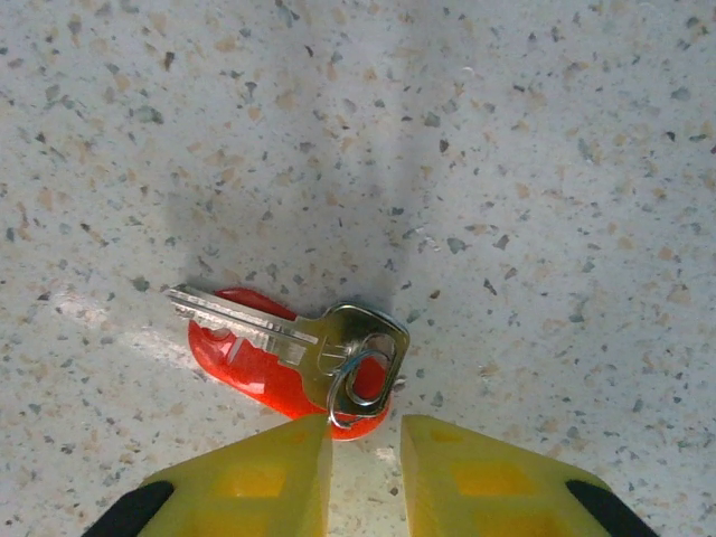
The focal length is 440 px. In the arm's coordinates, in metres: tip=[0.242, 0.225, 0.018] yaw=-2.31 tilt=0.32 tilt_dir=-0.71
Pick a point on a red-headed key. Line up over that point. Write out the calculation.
Red-headed key: at (333, 364)
Spot straight below the gripper: (366, 424)
Gap right in the image: about -0.007 m
Gap up in the image: about 0.014 m
Image right, in the arm's axes = (cos(yaw), sin(yaw)) = (cos(-2.31), sin(-2.31)) = (-0.674, -0.739)
Image up, in the arm's axes = (-sin(yaw), cos(yaw)) = (0.739, -0.674)
Move = gap right * image right + gap up * image up = -0.007 * (-0.674, -0.739) + 0.014 * (0.739, -0.674) = (0.015, -0.004) m
Goal = tip + move = (0.242, 0.225) + (0.015, -0.004) = (0.257, 0.221) m
Distance to move = sqrt(0.015^2 + (-0.004)^2) = 0.016 m
Already lined up (within 0.02 m)? 0.016 < 0.02, so yes
